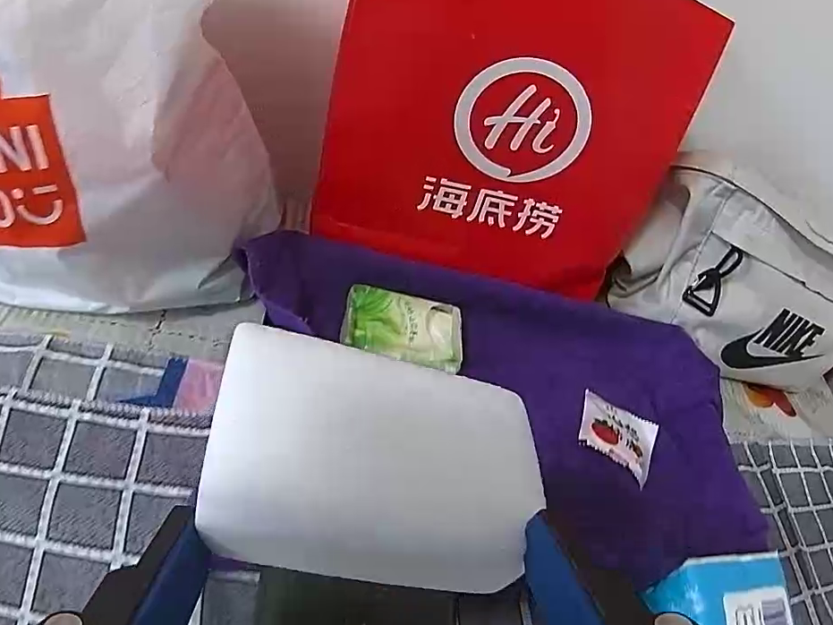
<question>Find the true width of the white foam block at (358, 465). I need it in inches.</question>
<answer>Close to 2.8 inches.</answer>
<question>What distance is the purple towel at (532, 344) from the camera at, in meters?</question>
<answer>That's 0.392 meters.</answer>
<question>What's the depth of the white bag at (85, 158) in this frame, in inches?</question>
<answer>8.4 inches from the camera.</answer>
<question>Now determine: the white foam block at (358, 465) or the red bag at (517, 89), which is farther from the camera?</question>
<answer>My answer is the red bag.</answer>
